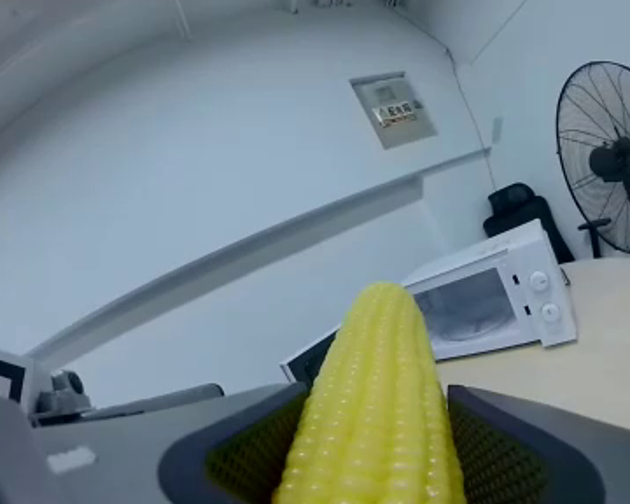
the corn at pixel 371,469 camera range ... 6 centimeters
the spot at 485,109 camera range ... 152 centimeters
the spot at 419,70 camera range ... 164 centimeters
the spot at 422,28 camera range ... 171 centimeters
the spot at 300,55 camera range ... 159 centimeters
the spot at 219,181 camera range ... 143 centimeters
